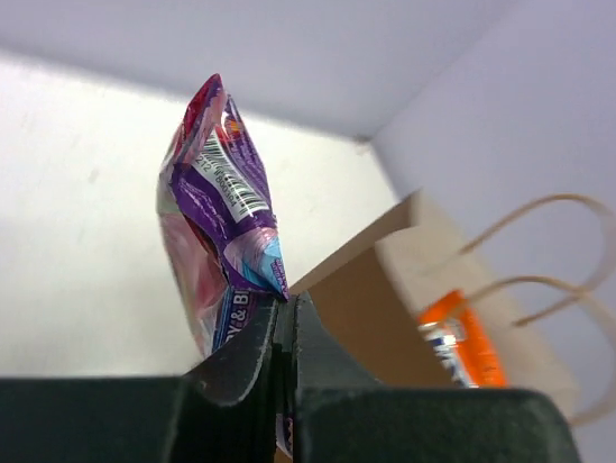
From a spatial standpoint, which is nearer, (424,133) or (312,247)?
(312,247)

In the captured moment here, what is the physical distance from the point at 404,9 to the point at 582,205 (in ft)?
1.492

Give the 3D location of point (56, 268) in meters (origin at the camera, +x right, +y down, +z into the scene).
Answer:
(-0.249, 0.036, 0.430)

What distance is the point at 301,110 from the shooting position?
0.847 metres

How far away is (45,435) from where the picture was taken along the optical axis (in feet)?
0.113

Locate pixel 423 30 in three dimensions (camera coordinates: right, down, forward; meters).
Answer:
(0.210, -0.364, 0.804)

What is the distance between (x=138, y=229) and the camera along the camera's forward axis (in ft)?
1.688

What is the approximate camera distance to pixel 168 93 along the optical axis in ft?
2.188

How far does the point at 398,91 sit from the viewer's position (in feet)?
3.078

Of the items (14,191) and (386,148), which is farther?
(386,148)

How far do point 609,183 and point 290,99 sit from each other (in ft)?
1.869

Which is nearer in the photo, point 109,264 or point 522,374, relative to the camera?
point 522,374

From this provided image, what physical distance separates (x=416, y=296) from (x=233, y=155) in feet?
0.885

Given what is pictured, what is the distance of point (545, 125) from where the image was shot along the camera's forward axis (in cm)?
80.1

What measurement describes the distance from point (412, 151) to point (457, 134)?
0.349ft

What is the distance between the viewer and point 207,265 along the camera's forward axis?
0.529 feet

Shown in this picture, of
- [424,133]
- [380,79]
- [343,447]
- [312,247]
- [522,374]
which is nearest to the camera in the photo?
[343,447]

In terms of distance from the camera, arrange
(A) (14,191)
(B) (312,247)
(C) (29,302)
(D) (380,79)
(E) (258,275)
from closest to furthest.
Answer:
(E) (258,275) < (C) (29,302) < (A) (14,191) < (B) (312,247) < (D) (380,79)

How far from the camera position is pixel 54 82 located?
0.558 meters

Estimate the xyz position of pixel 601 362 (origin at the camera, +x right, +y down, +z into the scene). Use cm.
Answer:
(50.6, 22.5, 73.4)

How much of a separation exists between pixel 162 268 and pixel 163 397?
1.619 feet

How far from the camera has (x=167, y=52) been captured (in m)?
0.607

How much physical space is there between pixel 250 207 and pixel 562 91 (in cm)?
82.8
